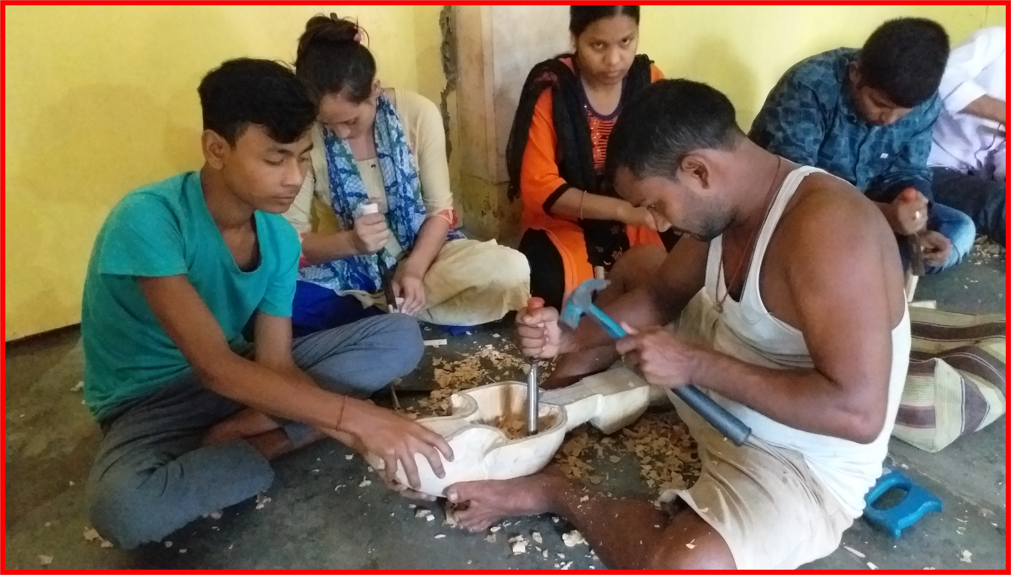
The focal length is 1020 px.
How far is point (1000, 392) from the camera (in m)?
1.722
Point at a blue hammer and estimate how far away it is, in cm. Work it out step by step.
Position in the image: (685, 391)
Endpoints: (571, 294), (745, 439)
Span in pixels = sqrt((745 - 571)^2 + (439 - 294)^2) = 226 px
Real span ≈ 32.1 cm
Distance = focal length * real span / span in pixels = 1020 * 32.1 / 226 = 144.9 cm
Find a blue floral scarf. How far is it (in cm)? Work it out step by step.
Position in the image: (357, 195)
Endpoints: (351, 288), (391, 104)
Span in pixels = sqrt((391 - 351)^2 + (288 - 104)^2) = 188 px
Real span ≈ 37.0 cm
Distance = focal length * real span / span in pixels = 1020 * 37.0 / 188 = 200.7 cm
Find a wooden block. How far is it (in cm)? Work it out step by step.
Position in the image: (506, 411)
Endpoints: (373, 466), (648, 385)
Span in pixels = sqrt((648 - 373)^2 + (466 - 385)^2) = 287 px
Real span ≈ 46.0 cm
Distance = focal length * real span / span in pixels = 1020 * 46.0 / 287 = 163.5 cm
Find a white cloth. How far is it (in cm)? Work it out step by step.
Position in the image: (789, 354)
Endpoints: (722, 239), (861, 511)
Span in pixels = sqrt((861 - 722)^2 + (511 - 239)^2) = 305 px
Real span ≈ 43.8 cm
Distance = focal length * real span / span in pixels = 1020 * 43.8 / 305 = 146.5 cm
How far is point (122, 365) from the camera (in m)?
1.561
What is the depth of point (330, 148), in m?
1.930
